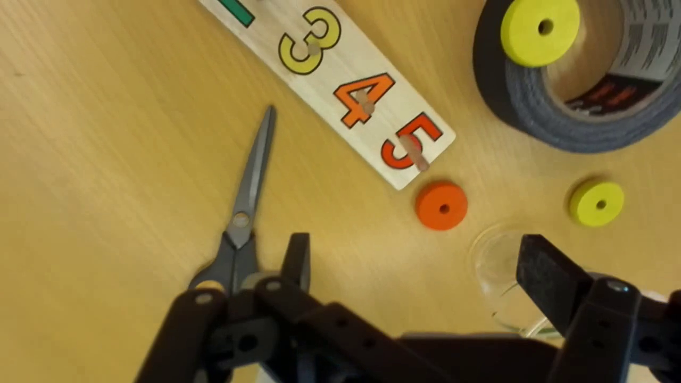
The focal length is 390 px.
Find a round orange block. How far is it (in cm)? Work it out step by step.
Pixel: (440, 200)
Endpoints: (415, 205), (467, 205)
Size in pixels = 467 − 415 = 52 px
Real size ≈ 3.7 cm
Distance from the camera = focal length × real size / size in pixels = 390 × 3.7 / 52 = 27.8 cm
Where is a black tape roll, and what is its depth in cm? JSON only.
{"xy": [601, 121], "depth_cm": 22.3}
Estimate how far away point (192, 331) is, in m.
0.094
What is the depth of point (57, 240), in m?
0.277
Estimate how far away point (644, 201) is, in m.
0.300
